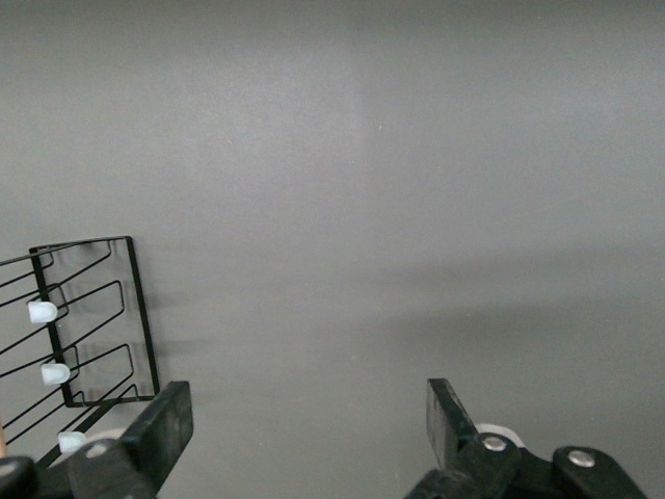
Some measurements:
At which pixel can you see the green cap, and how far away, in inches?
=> no green cap visible
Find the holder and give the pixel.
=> (43, 312)
